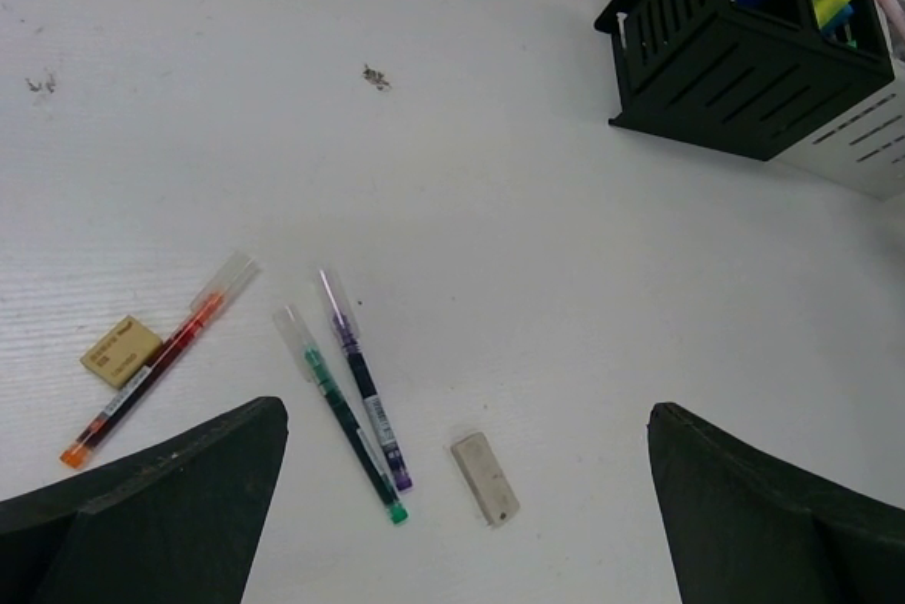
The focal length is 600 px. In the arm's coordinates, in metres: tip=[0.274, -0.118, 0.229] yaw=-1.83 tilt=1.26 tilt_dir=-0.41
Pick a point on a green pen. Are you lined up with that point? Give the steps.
Green pen: pixel (292, 326)
Going straight down, the gripper lands at: (312, 490)
Offset right in the picture ≈ -0.021 m
Offset up in the picture ≈ 0.093 m
Picture right, in the arm's axes = (cos(yaw), sin(yaw)) = (cos(-1.83), sin(-1.83)) = (-0.256, -0.967)
Picture up, in the arm's axes = (-sin(yaw), cos(yaw)) = (0.967, -0.256)
Move = offset right × picture right + offset up × picture up = -0.021 × (-0.256, -0.967) + 0.093 × (0.967, -0.256) = (0.095, -0.004) m
Target = tip + move = (0.274, -0.118) + (0.095, -0.004) = (0.369, -0.122) m
Distance to move = √(0.095² + (-0.004)²) = 0.095 m
Lined up (within 0.02 m)? 0.095 ≥ 0.02, so no
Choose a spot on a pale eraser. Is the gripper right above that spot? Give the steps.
Pale eraser: pixel (477, 460)
Going straight down, the gripper lands at: (312, 490)
Offset right in the picture ≈ 0.095 m
Offset up in the picture ≈ 0.021 m
Picture right, in the arm's axes = (cos(yaw), sin(yaw)) = (cos(-1.83), sin(-1.83)) = (-0.256, -0.967)
Picture up, in the arm's axes = (-sin(yaw), cos(yaw)) = (0.967, -0.256)
Move = offset right × picture right + offset up × picture up = 0.095 × (-0.256, -0.967) + 0.021 × (0.967, -0.256) = (-0.004, -0.097) m
Target = tip + move = (0.274, -0.118) + (-0.004, -0.097) = (0.270, -0.215) m
Distance to move = √((-0.004)² + (-0.097)²) = 0.097 m
Lined up (within 0.02 m)? 0.097 ≥ 0.02, so no
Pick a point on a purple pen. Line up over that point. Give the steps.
Purple pen: pixel (335, 303)
Going straight down, the gripper lands at: (312, 490)
Offset right in the picture ≈ 0.002 m
Offset up in the picture ≈ 0.110 m
Picture right, in the arm's axes = (cos(yaw), sin(yaw)) = (cos(-1.83), sin(-1.83)) = (-0.256, -0.967)
Picture up, in the arm's axes = (-sin(yaw), cos(yaw)) = (0.967, -0.256)
Move = offset right × picture right + offset up × picture up = 0.002 × (-0.256, -0.967) + 0.110 × (0.967, -0.256) = (0.106, -0.030) m
Target = tip + move = (0.274, -0.118) + (0.106, -0.030) = (0.380, -0.148) m
Distance to move = √(0.106² + (-0.030)²) = 0.110 m
Lined up to begin with (within 0.02 m)? 0.110 ≥ 0.02, so no
